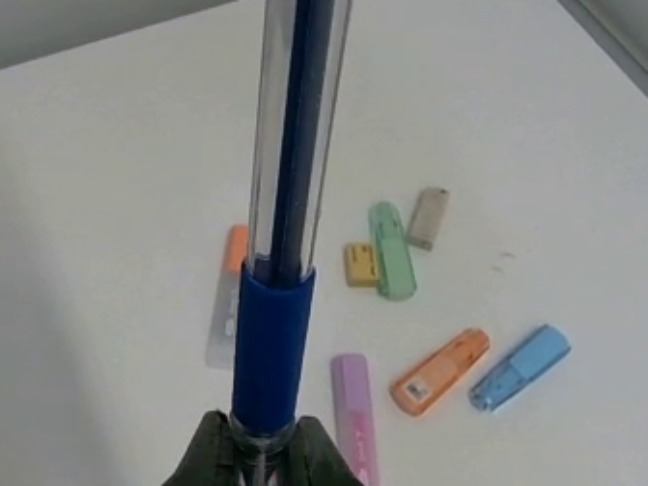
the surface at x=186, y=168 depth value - 24.4 inches
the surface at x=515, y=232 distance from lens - 24.3 inches
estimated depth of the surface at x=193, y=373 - 20.5 inches
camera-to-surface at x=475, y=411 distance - 20.7 inches
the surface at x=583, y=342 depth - 22.2 inches
